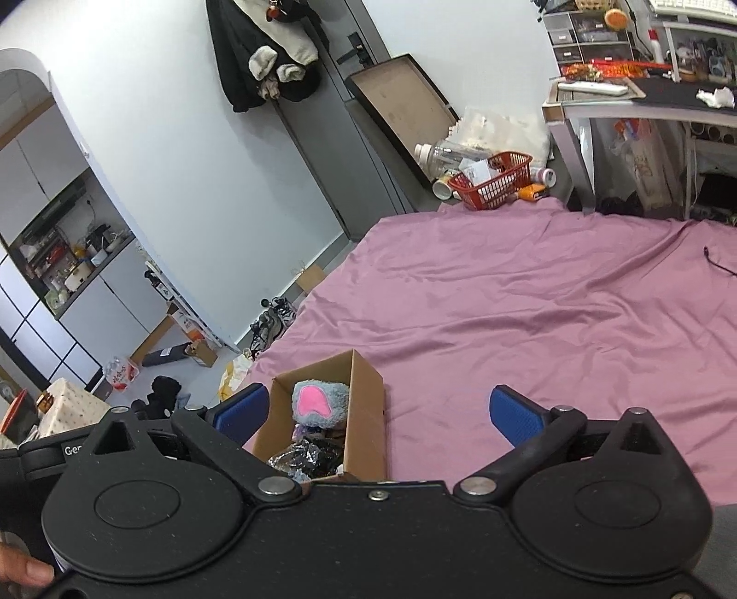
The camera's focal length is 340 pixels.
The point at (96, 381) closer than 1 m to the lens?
no
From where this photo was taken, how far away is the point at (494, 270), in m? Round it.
0.6
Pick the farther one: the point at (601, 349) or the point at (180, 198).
point at (180, 198)
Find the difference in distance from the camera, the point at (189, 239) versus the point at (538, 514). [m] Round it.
1.2
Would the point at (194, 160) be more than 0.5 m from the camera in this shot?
yes
